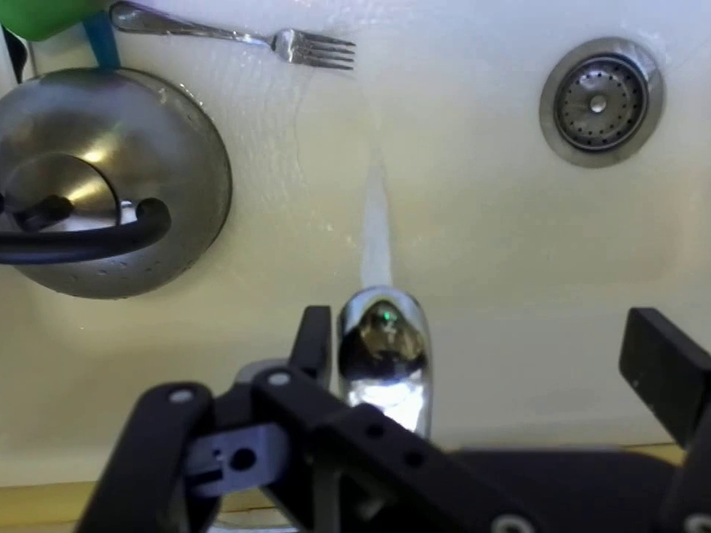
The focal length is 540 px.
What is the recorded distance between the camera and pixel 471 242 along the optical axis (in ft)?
1.733

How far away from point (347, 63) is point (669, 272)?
14.46 inches

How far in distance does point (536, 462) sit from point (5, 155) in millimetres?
425

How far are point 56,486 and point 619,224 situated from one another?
21.32 inches

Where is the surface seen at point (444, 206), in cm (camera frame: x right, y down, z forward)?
(8.5, -5.8, 51.8)

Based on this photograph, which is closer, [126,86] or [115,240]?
[115,240]

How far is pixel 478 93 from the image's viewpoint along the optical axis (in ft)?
1.587

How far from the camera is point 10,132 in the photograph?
39.9cm

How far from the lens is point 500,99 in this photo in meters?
0.485

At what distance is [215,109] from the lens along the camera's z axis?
1.622 feet

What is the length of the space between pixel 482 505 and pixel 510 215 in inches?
18.64

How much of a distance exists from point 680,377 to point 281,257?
1.439ft

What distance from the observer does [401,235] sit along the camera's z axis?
52.9 centimetres

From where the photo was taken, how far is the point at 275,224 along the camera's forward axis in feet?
1.732

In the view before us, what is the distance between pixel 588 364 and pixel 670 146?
0.713 ft

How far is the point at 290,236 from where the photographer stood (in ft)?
1.743

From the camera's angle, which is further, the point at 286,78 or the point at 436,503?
the point at 286,78

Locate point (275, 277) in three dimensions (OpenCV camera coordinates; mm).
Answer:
(-80, 11, 544)

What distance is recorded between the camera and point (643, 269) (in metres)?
0.526

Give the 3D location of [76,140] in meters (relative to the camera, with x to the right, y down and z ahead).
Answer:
(-0.198, -0.090, 0.395)

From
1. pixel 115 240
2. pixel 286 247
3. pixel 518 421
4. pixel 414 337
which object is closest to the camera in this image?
pixel 414 337

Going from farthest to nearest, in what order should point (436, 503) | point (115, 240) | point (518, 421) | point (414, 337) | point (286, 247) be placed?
point (286, 247), point (518, 421), point (115, 240), point (414, 337), point (436, 503)

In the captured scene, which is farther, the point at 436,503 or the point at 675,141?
the point at 675,141
